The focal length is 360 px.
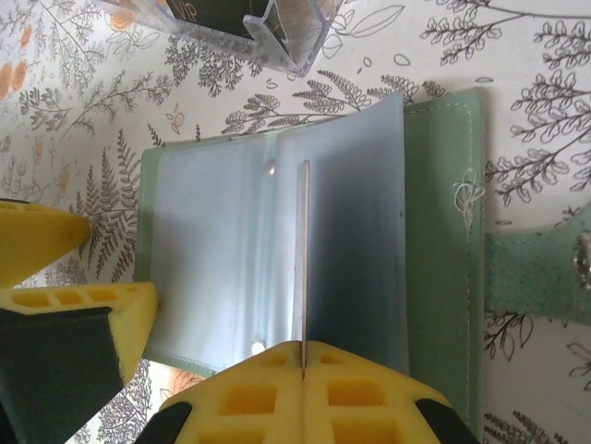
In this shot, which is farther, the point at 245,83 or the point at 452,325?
the point at 245,83

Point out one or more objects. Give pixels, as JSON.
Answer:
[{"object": "credit card", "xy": [304, 259]}]

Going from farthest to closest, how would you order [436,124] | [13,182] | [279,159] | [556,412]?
1. [13,182]
2. [279,159]
3. [436,124]
4. [556,412]

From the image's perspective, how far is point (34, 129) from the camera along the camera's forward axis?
29.9 centimetres

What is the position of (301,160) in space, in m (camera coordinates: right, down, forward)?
(0.001, -0.022, 0.133)

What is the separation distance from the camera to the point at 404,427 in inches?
2.23

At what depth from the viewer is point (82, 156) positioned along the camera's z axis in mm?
246

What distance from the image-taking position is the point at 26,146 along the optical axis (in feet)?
1.00

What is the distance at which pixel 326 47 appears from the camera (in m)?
0.14

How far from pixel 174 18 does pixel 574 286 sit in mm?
206

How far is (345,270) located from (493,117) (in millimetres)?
64

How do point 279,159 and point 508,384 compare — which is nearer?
point 508,384

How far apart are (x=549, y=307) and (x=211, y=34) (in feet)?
0.56

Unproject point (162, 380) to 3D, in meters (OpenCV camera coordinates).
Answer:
(-0.066, 0.077, 0.174)

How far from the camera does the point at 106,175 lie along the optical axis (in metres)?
0.23

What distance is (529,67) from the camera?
104mm

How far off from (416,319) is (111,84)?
0.779ft

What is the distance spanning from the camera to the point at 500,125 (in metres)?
0.11
